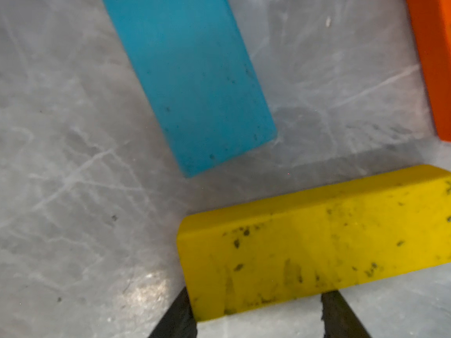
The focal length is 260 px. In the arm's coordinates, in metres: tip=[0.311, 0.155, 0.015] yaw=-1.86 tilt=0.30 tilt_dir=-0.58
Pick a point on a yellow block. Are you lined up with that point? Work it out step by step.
Yellow block: at (320, 243)
Going straight down, the gripper lands at: (261, 291)
Gap right in the picture ~ 0.017 m
Gap up in the picture ~ 0.025 m
Picture right, in the arm's axes = (cos(yaw), sin(yaw)) = (cos(-1.86), sin(-1.86)) = (-0.285, -0.958)
Picture up, in the arm's axes = (-sin(yaw), cos(yaw)) = (0.958, -0.285)
Move = gap right * picture right + gap up * picture up = 0.017 * (-0.285, -0.958) + 0.025 * (0.958, -0.285) = (0.019, -0.023) m
Target = tip + move = (0.311, 0.155) + (0.019, -0.023) = (0.330, 0.132) m
Length of the move = sqrt(0.019**2 + (-0.023)**2) = 0.030 m
Lined up (within 0.02 m)? 0.030 >= 0.02, so no
